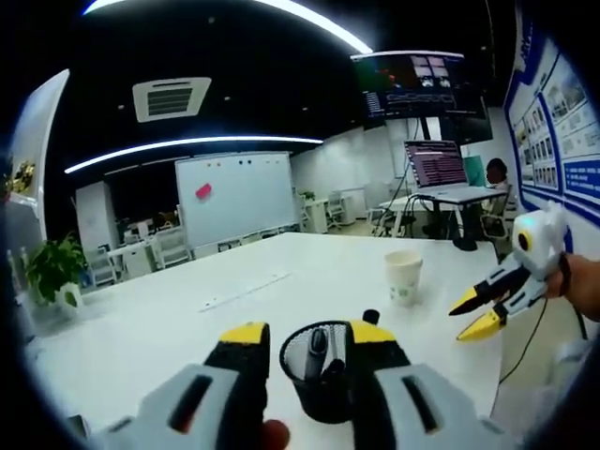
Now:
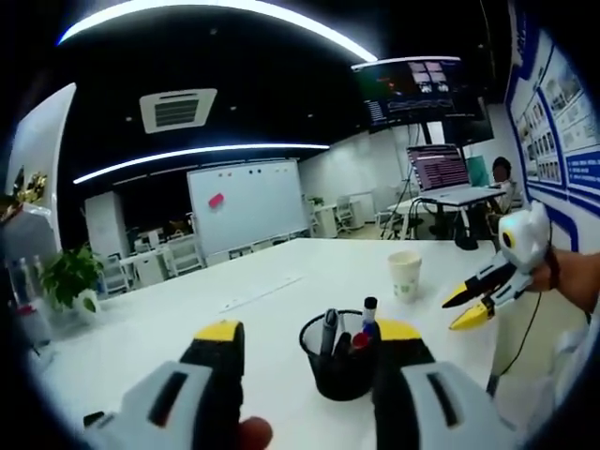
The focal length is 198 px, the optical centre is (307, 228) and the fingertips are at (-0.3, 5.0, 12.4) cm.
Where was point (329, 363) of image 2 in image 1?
[316, 388]
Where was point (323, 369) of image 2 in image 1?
[309, 395]
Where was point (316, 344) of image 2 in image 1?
[300, 367]
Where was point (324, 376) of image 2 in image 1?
[310, 401]
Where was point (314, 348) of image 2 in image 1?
[298, 371]
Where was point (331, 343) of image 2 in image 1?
[318, 370]
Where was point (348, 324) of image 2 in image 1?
[339, 345]
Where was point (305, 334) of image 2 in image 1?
[287, 349]
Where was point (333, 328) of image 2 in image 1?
[321, 355]
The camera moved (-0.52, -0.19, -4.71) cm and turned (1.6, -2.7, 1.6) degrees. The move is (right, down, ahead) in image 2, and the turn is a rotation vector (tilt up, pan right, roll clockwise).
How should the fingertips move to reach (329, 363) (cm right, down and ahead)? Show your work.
Match in image 1: (316, 388)
Lens distortion: too large to triangulate
Depth: about 15.7 cm
Right of the camera: about 2.1 cm
Down from the camera: about 13.0 cm
Offset = (right, down, depth) - fingertips = (2.1, 13.0, 15.7) - (-0.3, 5.0, 12.4) = (2.4, 8.0, 3.3) cm
Would closing now pinch that exact spot? no
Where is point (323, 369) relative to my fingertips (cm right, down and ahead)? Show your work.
Match in image 1: (309, 395)
Lens distortion: too large to triangulate
Depth: about 16.5 cm
Right of the camera: about 1.7 cm
Down from the camera: about 14.6 cm
Offset = (right, down, depth) - fingertips = (1.7, 14.6, 16.5) - (-0.3, 5.0, 12.4) = (2.0, 9.6, 4.1) cm
Would closing now pinch that exact spot? no
